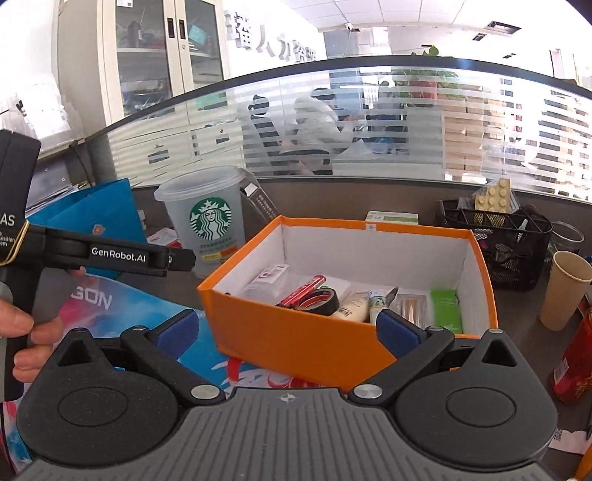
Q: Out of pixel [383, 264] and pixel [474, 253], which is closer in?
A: pixel [474, 253]
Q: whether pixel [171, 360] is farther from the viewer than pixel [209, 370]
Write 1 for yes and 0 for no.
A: 0
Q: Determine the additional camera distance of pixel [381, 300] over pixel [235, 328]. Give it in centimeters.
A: approximately 4.1 centimeters
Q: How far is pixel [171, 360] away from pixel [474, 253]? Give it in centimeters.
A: approximately 33.5 centimeters
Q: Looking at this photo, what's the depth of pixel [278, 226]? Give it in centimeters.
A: approximately 42.3 centimeters
